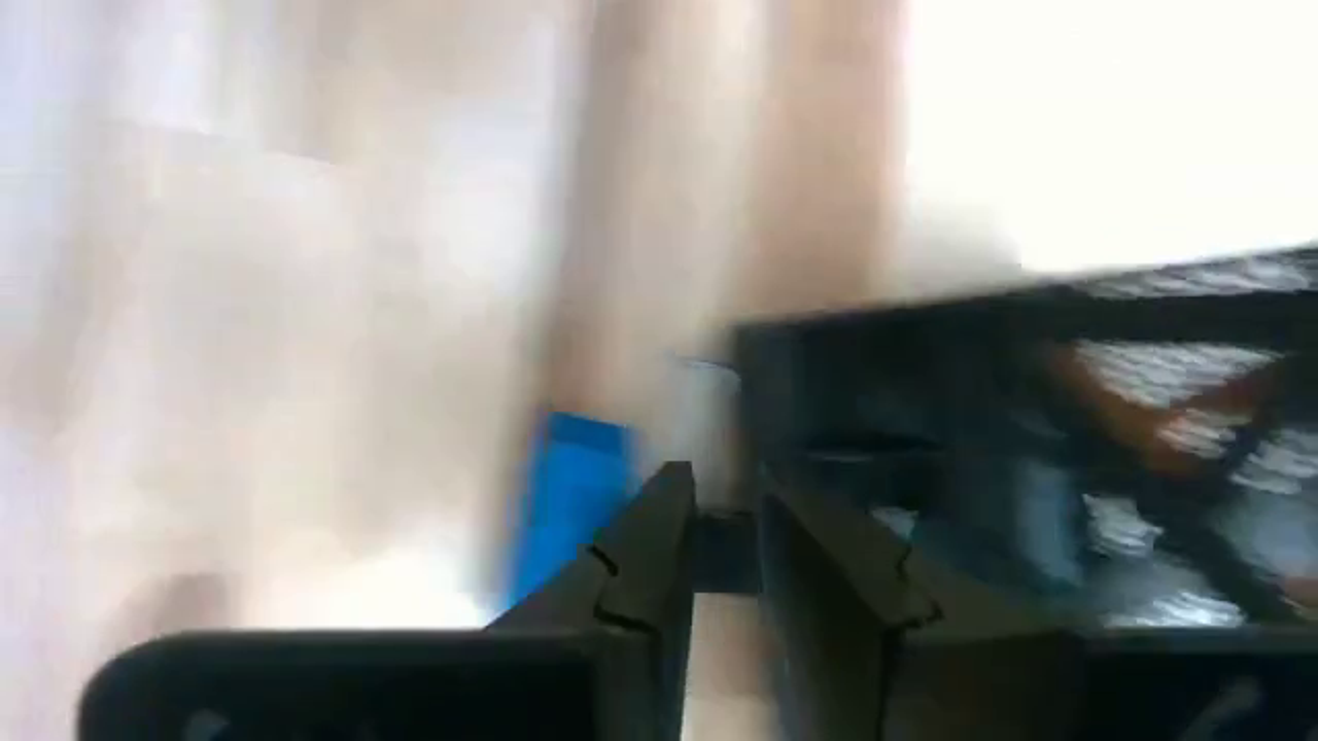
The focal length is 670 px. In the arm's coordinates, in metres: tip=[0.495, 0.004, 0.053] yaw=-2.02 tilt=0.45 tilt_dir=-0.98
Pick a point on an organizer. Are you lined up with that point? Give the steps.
Organizer: pixel (1071, 441)
Going straight down, the gripper lands at: (658, 455)
Error right in the picture ≈ 0.090 m
Error up in the picture ≈ 0.005 m
Picture right, in the arm's axes = (cos(yaw), sin(yaw)) = (cos(-2.02), sin(-2.02)) = (-0.434, -0.901)
Picture up, in the arm's axes = (-sin(yaw), cos(yaw)) = (0.901, -0.434)
Move = error right · picture right + error up · picture up = 0.090 · (-0.434, -0.901) + 0.005 · (0.901, -0.434) = (-0.035, -0.083) m
Target = tip + move = (0.495, 0.004) + (-0.035, -0.083) = (0.460, -0.079) m
Length of the move = √((-0.035)² + (-0.083)²) = 0.090 m
Lined up (within 0.02 m)? 0.090 ≥ 0.02, so no
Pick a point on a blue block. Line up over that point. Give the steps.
Blue block: pixel (561, 501)
Going straight down, the gripper lands at: (658, 455)
Error right in the picture ≈ -0.024 m
Error up in the picture ≈ -0.009 m
Picture right, in the arm's axes = (cos(yaw), sin(yaw)) = (cos(-2.02), sin(-2.02)) = (-0.434, -0.901)
Picture up, in the arm's axes = (-sin(yaw), cos(yaw)) = (0.901, -0.434)
Move = error right · picture right + error up · picture up = -0.024 · (-0.434, -0.901) + (-0.009) · (0.901, -0.434) = (0.002, 0.026) m
Target = tip + move = (0.495, 0.004) + (0.002, 0.026) = (0.497, 0.030) m
Length of the move = √(0.002² + 0.026²) = 0.026 m
Already lined up (within 0.02 m)? 0.026 ≥ 0.02, so no
